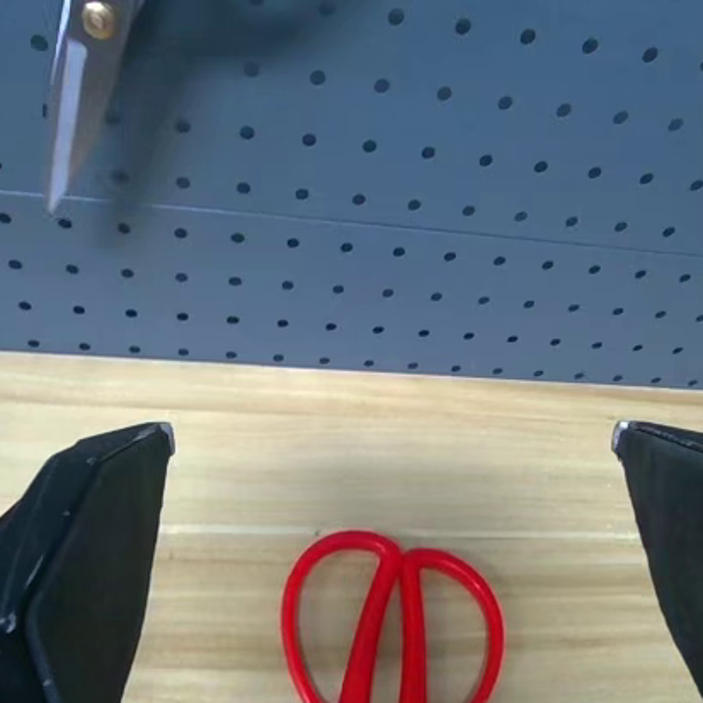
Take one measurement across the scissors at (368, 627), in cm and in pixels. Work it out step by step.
Actual size ~ 8.5 cm
Opposite edges: (285, 592), (495, 682)
Size in the image = sqrt((495 - 285)**2 + (682 - 592)**2) = 228 px
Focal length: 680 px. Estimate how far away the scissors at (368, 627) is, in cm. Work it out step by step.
Depth = focal length * actual size / size in the image = 680 * 8.5 / 228 = 25.4 cm
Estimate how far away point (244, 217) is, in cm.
28.5
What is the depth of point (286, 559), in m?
0.28
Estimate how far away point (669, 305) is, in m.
0.34
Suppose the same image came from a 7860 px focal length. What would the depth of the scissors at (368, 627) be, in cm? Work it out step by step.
Depth = focal length * actual size / size in the image = 7860 * 8.5 / 228 = 293.0 cm
